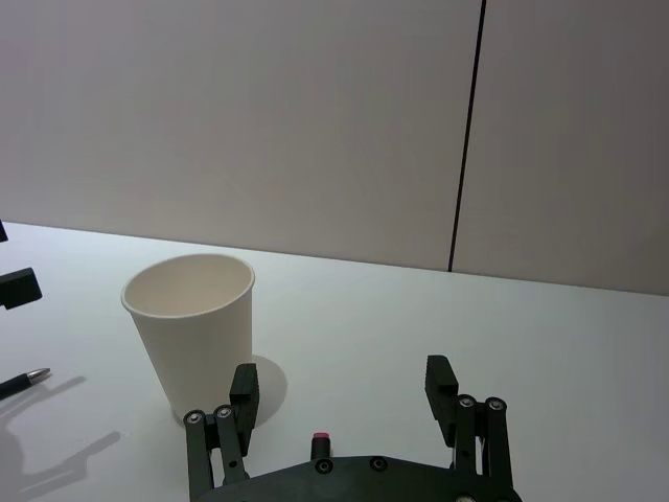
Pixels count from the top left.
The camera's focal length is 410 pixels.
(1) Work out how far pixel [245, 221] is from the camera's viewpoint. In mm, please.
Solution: 565mm
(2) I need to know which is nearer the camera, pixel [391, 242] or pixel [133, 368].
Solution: pixel [133, 368]
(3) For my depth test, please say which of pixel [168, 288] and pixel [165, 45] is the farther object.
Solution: pixel [165, 45]
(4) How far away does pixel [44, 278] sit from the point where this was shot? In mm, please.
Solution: 509mm
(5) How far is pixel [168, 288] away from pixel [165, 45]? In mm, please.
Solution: 326mm
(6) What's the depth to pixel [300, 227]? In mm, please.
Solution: 548mm
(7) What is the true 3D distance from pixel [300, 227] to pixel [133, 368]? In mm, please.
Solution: 264mm
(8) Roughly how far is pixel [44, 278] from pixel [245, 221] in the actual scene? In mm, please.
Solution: 258mm
